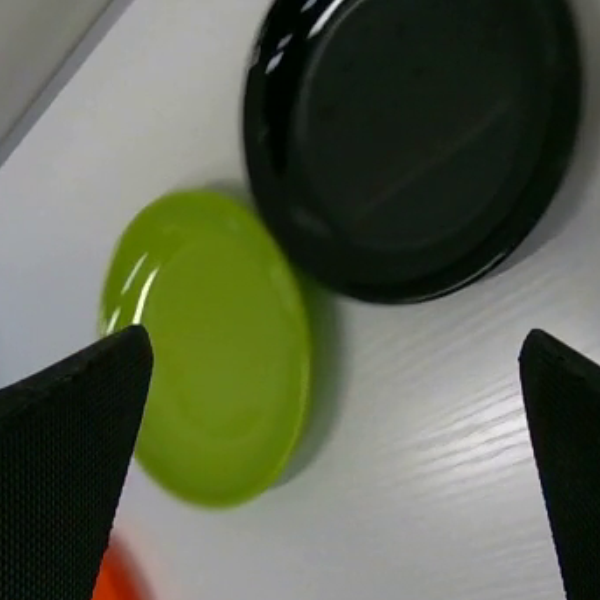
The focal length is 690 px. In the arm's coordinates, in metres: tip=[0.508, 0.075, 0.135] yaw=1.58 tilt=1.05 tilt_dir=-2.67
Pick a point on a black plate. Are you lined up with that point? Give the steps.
Black plate: at (411, 97)
Spot straight below the gripper: (549, 317)
Gap right in the image ≈ -0.051 m
Gap up in the image ≈ 0.082 m
Image right, in the arm's axes = (cos(yaw), sin(yaw)) = (cos(1.58), sin(1.58)) = (-0.009, 1.000)
Image up, in the arm's axes = (-sin(yaw), cos(yaw)) = (-1.000, -0.009)
Move = gap right · image right + gap up · image up = -0.051 · (-0.009, 1.000) + 0.082 · (-1.000, -0.009) = (-0.082, -0.052) m
Goal = tip + move = (0.508, 0.075) + (-0.082, -0.052) = (0.426, 0.023) m
Distance to move = √((-0.082)² + (-0.052)²) = 0.097 m
Lined up (within 0.02 m)? 0.097 ≥ 0.02, so no
